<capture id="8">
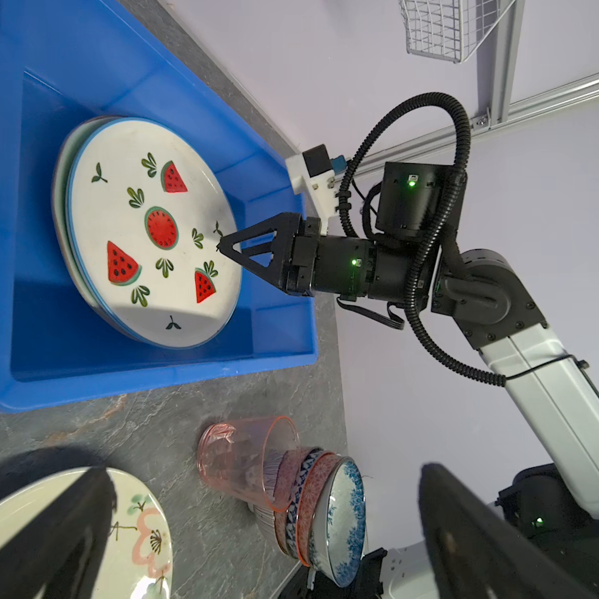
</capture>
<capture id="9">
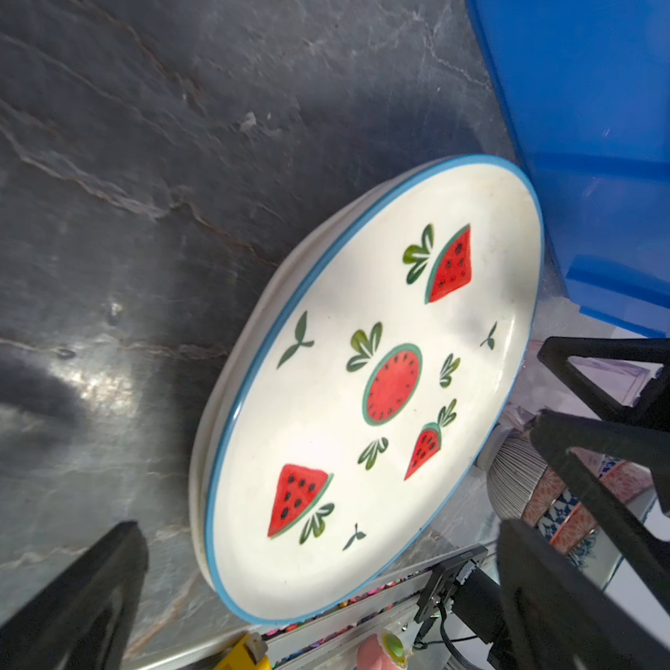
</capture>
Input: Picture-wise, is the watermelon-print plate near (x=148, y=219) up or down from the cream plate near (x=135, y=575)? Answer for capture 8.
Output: up
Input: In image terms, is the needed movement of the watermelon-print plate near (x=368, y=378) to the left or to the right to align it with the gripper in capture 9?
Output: left
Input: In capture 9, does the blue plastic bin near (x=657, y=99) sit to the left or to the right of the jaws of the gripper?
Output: right
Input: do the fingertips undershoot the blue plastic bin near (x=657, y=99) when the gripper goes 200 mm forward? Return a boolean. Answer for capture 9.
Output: false
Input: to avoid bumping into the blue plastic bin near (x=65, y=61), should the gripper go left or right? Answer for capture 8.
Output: right
